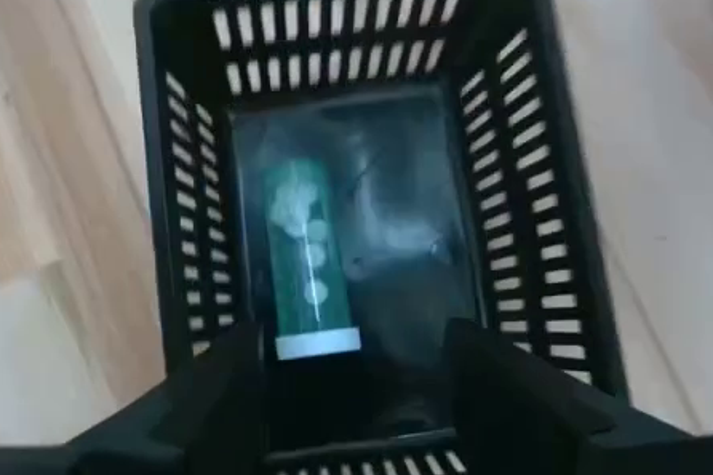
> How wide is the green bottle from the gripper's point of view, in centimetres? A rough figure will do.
roughly 2 cm
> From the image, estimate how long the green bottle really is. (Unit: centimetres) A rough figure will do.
roughly 7 cm
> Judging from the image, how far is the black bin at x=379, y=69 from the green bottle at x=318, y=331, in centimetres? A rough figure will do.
roughly 9 cm
